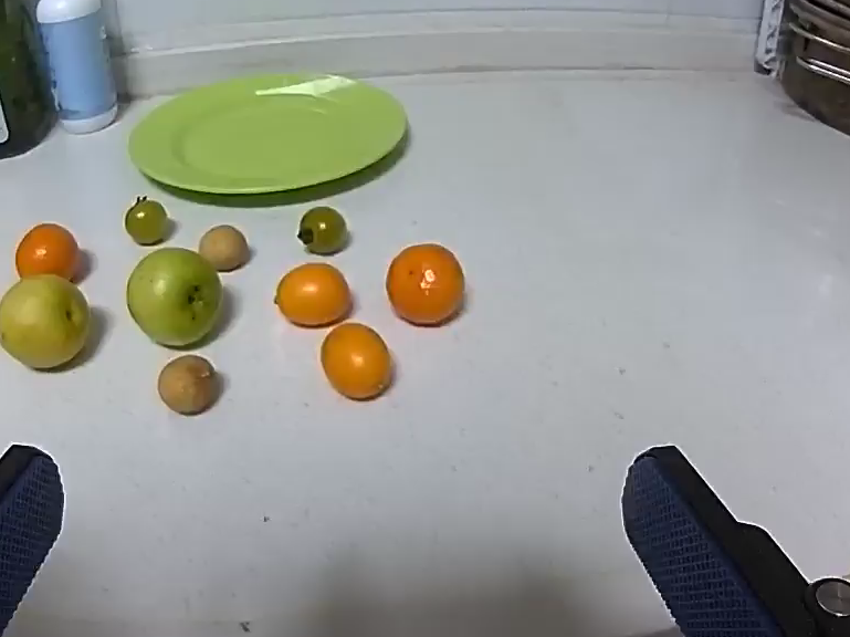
| width (the orange @ [355, 356]) (centimetres) | 3.0 |
| deeper of the orange @ [355, 356] and the green plate @ [263, 132] | green plate |
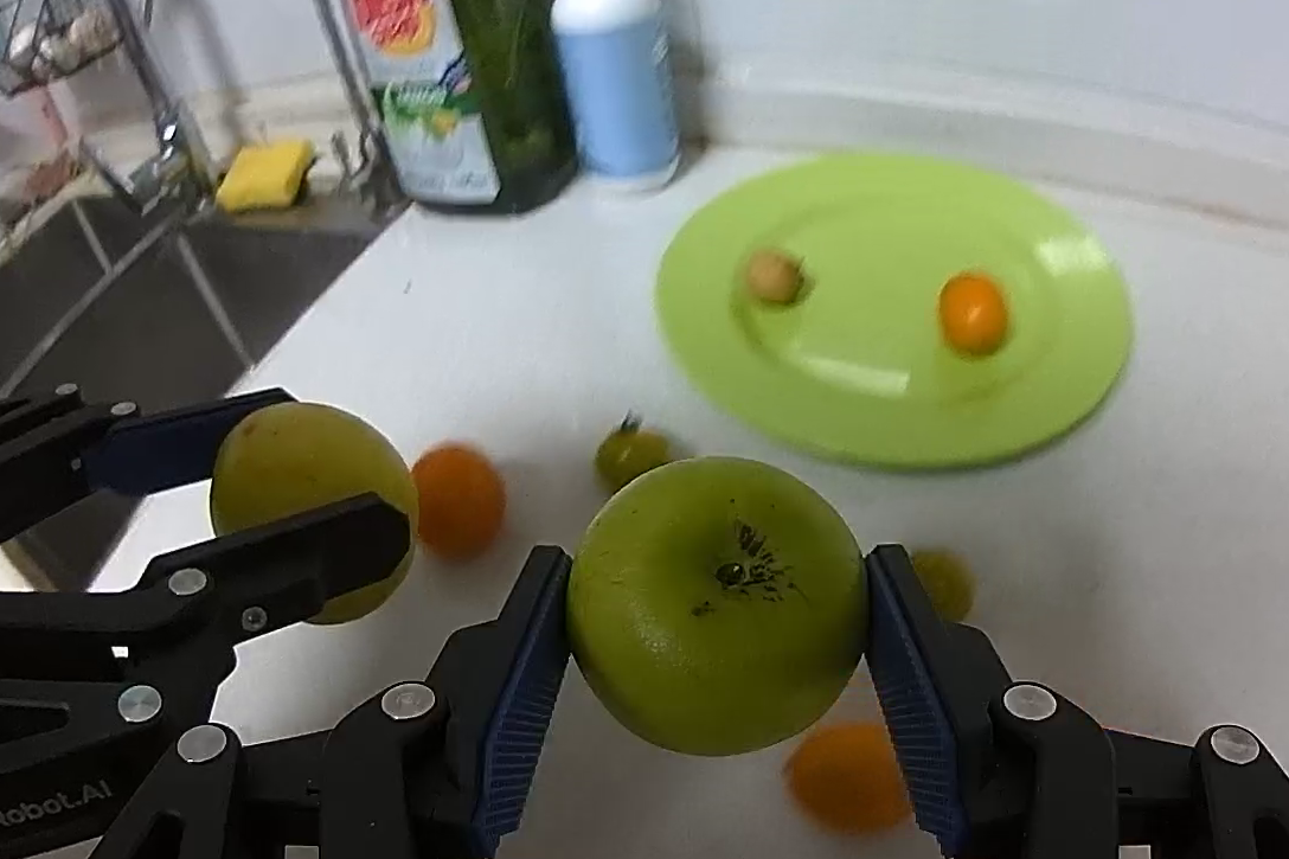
| width (the green apple @ [716, 589]) (centimetres) | 4.3 |
| deeper of the lime-green plate @ [854, 376] and the green apple @ [716, 589] | lime-green plate |
